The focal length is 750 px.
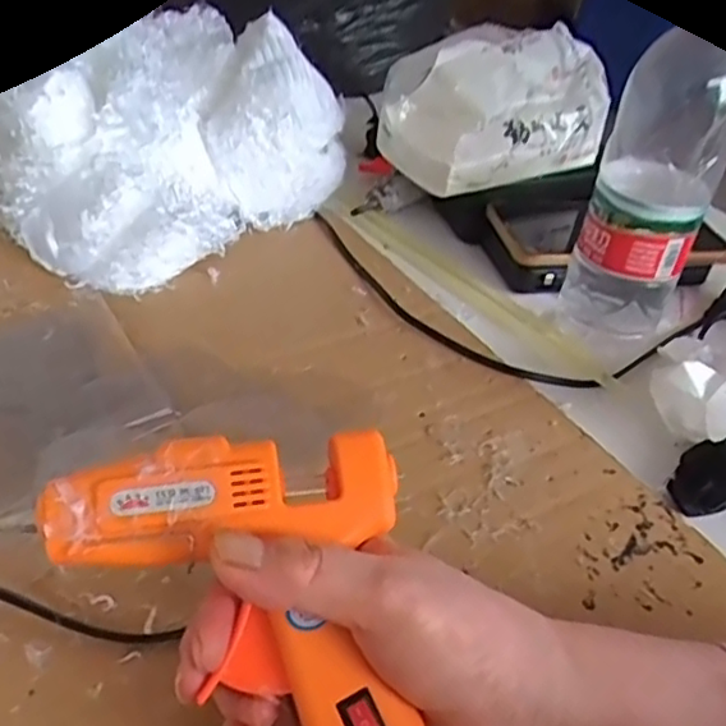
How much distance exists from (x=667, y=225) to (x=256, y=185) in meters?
0.280

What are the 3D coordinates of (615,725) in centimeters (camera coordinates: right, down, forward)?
(7.9, 11.3, 23.4)

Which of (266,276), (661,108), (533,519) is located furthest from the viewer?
(266,276)

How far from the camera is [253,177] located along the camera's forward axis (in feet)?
1.766

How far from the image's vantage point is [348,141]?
70.7 cm

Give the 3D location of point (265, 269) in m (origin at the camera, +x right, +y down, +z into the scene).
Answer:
(-0.066, -0.064, 0.509)

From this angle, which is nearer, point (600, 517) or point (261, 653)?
point (261, 653)

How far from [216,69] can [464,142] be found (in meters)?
0.200

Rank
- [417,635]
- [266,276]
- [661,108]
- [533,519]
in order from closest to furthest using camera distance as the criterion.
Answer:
[417,635] < [533,519] < [661,108] < [266,276]

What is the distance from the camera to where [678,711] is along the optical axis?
0.232 meters

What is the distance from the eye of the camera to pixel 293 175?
545 millimetres

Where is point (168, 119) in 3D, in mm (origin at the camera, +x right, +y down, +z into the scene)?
(-132, -164, 507)

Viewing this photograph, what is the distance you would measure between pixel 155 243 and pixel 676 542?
0.341 meters

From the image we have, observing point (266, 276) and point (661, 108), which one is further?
point (266, 276)

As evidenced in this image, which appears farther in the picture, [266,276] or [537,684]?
[266,276]

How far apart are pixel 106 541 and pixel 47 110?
36.3 cm

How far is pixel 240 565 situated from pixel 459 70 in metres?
0.404

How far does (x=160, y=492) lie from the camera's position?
236 millimetres

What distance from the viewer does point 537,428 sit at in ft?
1.348

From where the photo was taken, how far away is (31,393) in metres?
0.387

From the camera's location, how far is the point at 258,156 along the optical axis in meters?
0.534

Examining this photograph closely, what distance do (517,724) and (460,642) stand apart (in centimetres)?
3.3

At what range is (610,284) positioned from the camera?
460mm
